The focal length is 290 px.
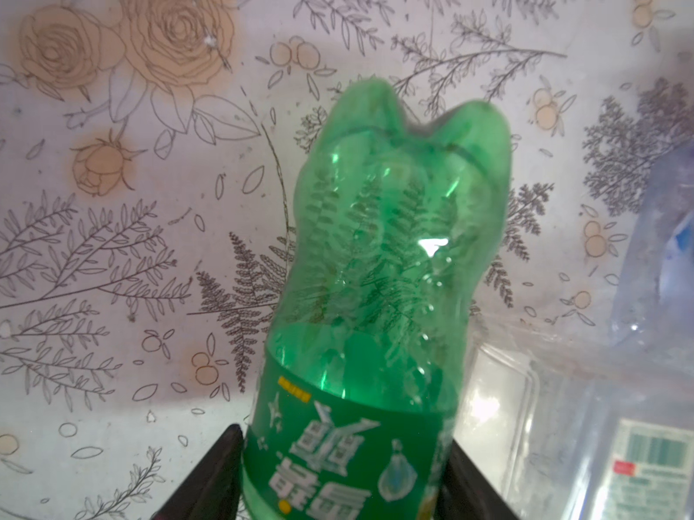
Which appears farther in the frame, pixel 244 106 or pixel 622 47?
pixel 622 47

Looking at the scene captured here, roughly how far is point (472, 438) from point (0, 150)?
219 mm

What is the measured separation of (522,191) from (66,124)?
183 mm

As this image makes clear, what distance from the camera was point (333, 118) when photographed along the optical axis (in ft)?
0.388

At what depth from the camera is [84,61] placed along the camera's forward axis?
105 millimetres

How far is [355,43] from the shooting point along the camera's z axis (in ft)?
0.393

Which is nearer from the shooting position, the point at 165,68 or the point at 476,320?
the point at 165,68

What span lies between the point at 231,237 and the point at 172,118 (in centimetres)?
4.6

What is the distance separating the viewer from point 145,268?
0.111 m

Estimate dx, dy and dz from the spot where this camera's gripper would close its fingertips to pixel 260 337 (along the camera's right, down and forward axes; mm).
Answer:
(-32, -25, 27)

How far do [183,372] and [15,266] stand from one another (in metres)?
0.071

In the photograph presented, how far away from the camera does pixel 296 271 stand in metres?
0.113

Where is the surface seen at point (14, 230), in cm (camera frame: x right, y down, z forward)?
(-12.3, -1.0, 10.3)

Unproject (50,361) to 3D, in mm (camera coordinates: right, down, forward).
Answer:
(-115, 36, 106)

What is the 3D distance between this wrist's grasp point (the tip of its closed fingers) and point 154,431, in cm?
7.8

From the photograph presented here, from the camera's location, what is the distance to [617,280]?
0.469ft

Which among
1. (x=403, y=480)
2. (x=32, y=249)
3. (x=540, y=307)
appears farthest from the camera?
(x=540, y=307)

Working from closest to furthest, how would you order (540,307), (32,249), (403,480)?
(403,480) < (32,249) < (540,307)

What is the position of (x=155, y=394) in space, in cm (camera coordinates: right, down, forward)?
(-7.8, 5.1, 11.3)

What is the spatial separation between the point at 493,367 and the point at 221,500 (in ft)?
0.396

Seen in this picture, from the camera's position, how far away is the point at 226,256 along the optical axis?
11.5 centimetres

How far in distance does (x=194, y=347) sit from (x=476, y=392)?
0.412 ft

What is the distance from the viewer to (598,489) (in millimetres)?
76

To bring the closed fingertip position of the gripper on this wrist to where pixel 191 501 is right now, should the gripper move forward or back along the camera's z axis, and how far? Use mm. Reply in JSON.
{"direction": "back", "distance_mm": 36}

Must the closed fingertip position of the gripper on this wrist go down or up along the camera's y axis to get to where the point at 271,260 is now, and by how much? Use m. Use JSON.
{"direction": "up", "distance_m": 0.055}

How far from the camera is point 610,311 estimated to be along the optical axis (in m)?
0.143

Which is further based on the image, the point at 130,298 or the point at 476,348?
the point at 476,348
